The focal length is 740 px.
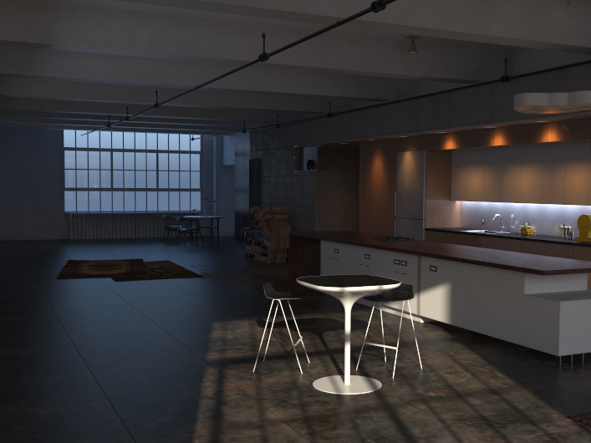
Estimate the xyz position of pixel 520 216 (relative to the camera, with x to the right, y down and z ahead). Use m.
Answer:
(3.71, -0.08, 12.03)

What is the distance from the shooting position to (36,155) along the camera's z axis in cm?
2425

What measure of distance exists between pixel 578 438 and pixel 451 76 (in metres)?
7.31

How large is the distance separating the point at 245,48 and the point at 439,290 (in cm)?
414

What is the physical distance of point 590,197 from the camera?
33.8ft

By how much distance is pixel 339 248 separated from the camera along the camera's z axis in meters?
11.7

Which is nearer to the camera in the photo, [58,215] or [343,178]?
[343,178]

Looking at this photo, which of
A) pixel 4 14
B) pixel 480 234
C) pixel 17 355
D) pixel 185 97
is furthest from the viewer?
pixel 185 97

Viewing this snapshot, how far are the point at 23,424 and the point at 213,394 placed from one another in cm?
152

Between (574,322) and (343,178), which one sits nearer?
(574,322)

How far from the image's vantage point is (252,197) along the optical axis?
2021cm

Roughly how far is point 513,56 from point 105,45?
6.37 metres

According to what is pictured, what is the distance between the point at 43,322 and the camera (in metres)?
9.78

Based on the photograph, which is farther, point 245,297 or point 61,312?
point 245,297

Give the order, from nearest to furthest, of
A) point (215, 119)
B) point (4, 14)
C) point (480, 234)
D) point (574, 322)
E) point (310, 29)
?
point (574, 322), point (4, 14), point (310, 29), point (480, 234), point (215, 119)

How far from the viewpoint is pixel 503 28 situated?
8186 mm

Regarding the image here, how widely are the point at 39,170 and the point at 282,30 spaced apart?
16.2 meters

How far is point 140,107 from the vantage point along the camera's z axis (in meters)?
18.1

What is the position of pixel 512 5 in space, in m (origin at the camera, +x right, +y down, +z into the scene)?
(2.43, -2.43, 8.22)

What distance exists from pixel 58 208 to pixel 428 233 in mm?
15244

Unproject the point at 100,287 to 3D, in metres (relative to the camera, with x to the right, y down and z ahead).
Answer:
(-3.39, 1.15, 13.12)

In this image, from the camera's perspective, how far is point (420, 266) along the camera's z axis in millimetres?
9539

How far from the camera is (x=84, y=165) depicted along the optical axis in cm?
2495
